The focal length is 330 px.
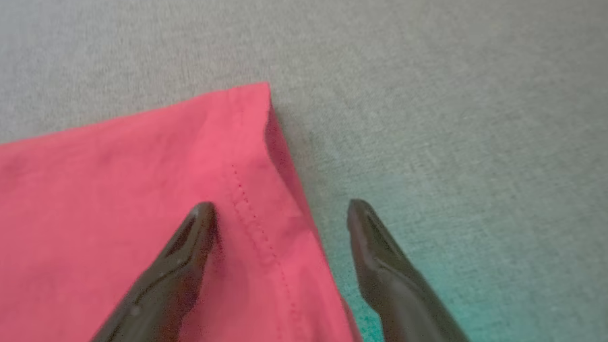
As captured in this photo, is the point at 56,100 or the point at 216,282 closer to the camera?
the point at 216,282

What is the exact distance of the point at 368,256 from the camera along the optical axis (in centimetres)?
8.6

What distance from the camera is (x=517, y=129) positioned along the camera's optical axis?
0.472 ft

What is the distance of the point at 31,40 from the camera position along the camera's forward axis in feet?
0.62

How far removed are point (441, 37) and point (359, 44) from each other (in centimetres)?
4.1

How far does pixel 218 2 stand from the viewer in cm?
20.3

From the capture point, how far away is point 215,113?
13.2 centimetres

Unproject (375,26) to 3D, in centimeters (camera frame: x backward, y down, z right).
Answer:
(-18.3, -7.7, 3.8)

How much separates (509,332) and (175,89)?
16.4 cm

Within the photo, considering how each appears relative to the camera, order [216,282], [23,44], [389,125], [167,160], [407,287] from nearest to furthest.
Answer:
[407,287] < [216,282] < [167,160] < [389,125] < [23,44]

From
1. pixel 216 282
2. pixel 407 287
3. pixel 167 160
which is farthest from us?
pixel 167 160

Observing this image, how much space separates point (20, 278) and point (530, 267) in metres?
0.17

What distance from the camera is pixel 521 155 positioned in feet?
0.45

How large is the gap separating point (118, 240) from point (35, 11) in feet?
0.68

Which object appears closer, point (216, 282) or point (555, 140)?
point (216, 282)

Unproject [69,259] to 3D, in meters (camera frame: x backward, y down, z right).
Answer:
(-0.103, 0.030, -0.078)

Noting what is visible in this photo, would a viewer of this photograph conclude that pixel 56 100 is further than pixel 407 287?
Yes

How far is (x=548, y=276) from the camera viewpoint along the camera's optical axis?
0.368ft

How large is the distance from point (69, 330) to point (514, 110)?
0.608ft

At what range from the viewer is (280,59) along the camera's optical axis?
17.0cm

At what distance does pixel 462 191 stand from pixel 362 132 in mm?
45

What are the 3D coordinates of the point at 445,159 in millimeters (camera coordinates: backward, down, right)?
(-137, -4, 56)

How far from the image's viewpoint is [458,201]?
5.01 inches
